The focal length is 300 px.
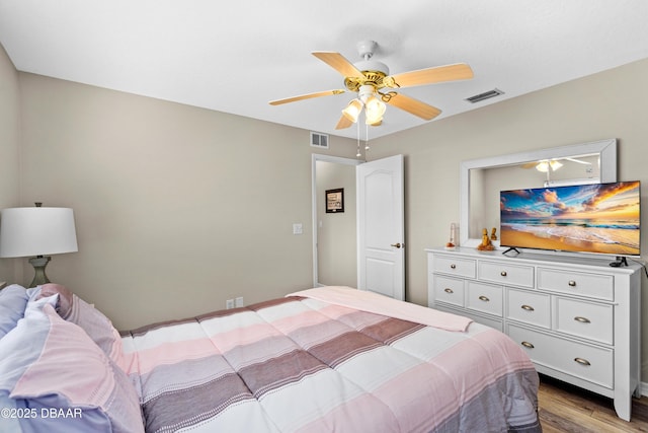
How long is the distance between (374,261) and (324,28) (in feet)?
9.59

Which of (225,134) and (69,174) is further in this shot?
(225,134)

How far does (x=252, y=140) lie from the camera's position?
3428 millimetres

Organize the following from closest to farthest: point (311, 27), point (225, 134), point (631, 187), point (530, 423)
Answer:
point (530, 423)
point (311, 27)
point (631, 187)
point (225, 134)

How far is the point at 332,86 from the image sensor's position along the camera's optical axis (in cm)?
257

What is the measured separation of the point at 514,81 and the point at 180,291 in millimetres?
3575

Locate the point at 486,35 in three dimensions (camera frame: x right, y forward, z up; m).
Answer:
(1.02, 1.89, 1.13)

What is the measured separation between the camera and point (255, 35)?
1872mm

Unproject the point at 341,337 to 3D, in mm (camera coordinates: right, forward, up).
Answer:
(96, 1624, -651)

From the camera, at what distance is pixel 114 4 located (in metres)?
1.60

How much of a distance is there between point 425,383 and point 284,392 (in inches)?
22.3

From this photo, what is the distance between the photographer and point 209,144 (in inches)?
123

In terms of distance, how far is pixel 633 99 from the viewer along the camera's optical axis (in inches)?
88.1

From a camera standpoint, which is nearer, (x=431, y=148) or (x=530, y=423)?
(x=530, y=423)

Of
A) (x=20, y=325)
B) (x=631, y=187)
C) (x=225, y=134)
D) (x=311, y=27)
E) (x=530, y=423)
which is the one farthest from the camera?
(x=225, y=134)

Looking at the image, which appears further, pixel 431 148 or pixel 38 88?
pixel 431 148

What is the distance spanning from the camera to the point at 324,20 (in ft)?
5.65

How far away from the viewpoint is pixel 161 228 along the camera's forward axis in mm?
2867

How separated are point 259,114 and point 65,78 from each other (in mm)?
1623

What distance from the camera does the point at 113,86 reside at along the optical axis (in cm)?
255

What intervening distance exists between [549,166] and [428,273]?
4.78ft

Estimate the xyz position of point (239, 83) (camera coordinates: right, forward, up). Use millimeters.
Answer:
(-713, 2533, 1118)

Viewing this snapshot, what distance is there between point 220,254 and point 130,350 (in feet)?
5.66
